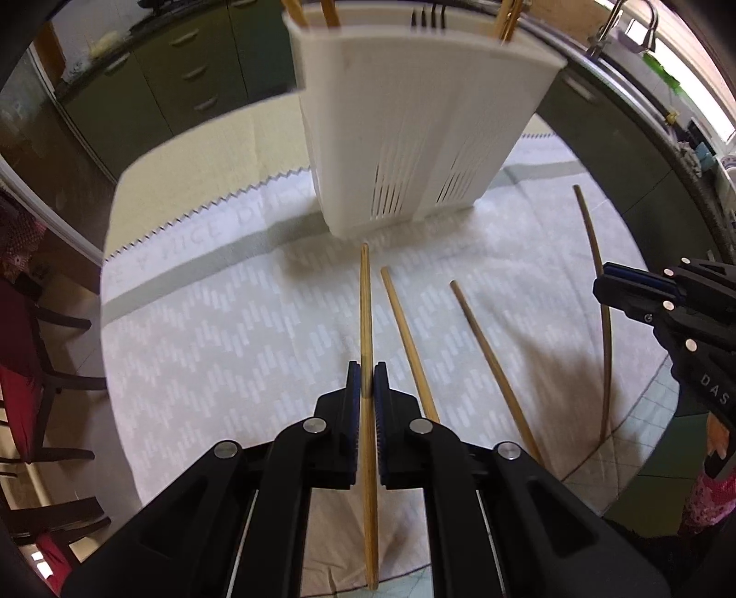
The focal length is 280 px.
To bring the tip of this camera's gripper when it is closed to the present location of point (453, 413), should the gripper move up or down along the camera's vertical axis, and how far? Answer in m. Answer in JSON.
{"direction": "down", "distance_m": 0.042}

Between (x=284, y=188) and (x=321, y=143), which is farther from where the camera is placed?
(x=284, y=188)

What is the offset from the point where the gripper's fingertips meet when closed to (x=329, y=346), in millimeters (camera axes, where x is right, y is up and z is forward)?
(-24, 5, 57)

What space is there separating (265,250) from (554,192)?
30.4 centimetres

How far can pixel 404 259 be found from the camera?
209 millimetres

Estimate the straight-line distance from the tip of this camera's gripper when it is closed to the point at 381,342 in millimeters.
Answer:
61

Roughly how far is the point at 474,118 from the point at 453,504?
0.539 feet

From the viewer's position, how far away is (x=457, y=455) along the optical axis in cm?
6.5

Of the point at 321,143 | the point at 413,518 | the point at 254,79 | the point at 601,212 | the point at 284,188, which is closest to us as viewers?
the point at 321,143

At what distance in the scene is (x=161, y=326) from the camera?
0.183 meters

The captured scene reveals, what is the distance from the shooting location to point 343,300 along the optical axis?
0.198 metres

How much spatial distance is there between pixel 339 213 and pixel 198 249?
12.7 centimetres

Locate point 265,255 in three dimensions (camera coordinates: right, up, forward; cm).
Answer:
(-7.6, 3.5, 20.6)

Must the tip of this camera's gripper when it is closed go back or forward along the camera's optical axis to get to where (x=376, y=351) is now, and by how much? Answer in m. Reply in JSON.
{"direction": "forward", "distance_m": 0.057}

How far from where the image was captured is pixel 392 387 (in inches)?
7.14

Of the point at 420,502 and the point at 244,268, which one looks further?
the point at 244,268

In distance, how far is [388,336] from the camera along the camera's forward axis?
191mm

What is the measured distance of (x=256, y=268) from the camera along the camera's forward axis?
0.202m

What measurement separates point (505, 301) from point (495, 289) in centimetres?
1.2

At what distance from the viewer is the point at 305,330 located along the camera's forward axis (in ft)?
0.622

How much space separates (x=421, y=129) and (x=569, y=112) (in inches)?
29.75

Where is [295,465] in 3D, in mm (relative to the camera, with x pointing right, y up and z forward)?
(-18, -42, 62)

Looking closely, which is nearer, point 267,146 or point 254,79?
point 267,146

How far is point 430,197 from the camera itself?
0.628 feet

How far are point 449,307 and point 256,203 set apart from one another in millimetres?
180

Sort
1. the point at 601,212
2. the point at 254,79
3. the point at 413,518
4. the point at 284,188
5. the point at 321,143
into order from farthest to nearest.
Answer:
1. the point at 254,79
2. the point at 601,212
3. the point at 284,188
4. the point at 413,518
5. the point at 321,143

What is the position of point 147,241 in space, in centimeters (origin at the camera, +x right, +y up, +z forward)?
(-20.8, 5.7, 20.6)
